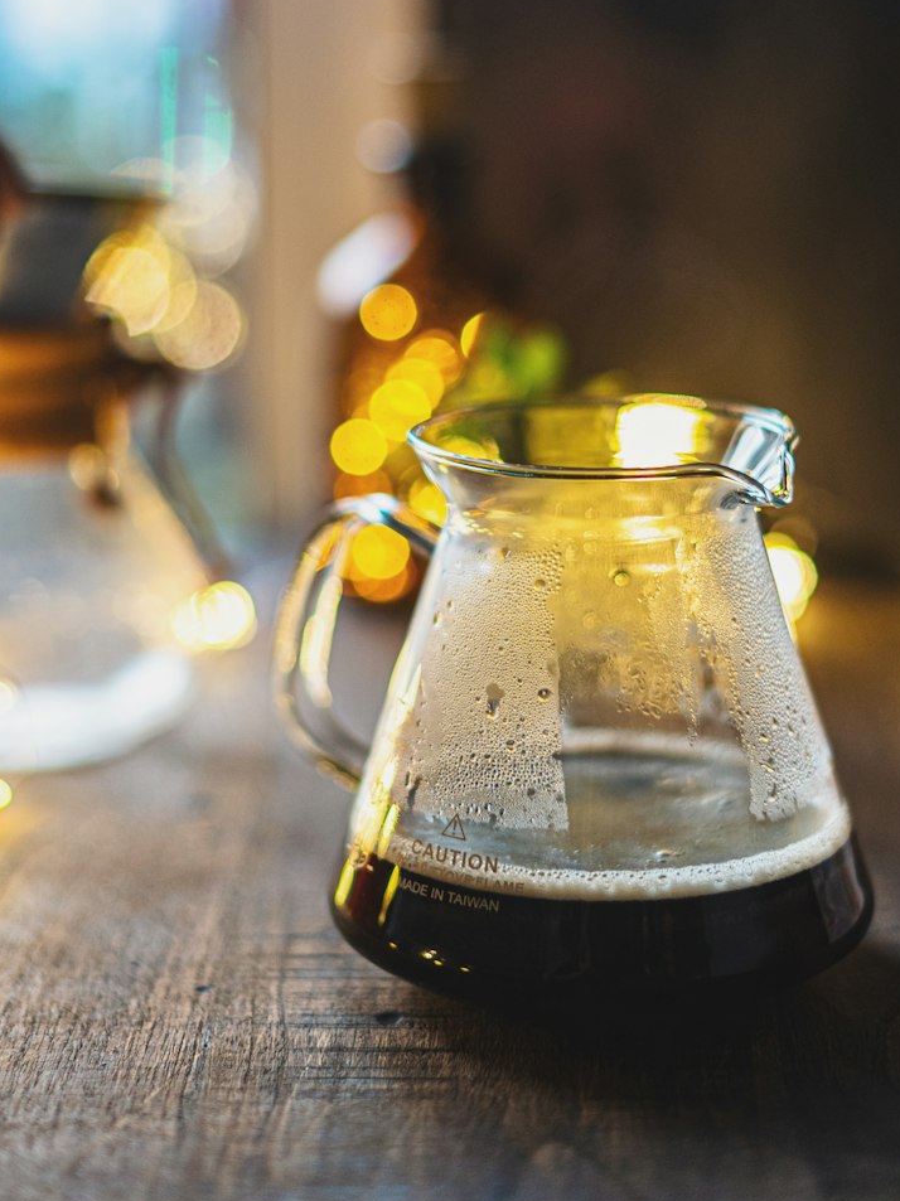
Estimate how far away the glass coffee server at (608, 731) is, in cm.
53.0
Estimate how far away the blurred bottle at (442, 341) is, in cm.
107.5
